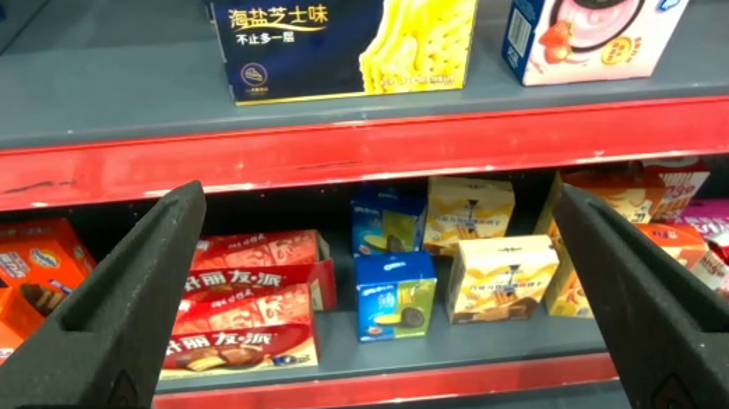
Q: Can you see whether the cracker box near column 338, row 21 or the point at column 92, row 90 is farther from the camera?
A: The point at column 92, row 90.
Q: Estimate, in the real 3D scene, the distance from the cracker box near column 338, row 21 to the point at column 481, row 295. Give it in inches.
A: Around 15.8 in.
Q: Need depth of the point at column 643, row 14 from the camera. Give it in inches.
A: Around 10.9 in.
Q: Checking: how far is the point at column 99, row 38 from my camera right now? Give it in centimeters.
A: Around 35.4 cm.
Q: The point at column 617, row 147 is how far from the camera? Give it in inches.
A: Around 11.9 in.
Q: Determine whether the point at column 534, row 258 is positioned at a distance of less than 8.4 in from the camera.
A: No.
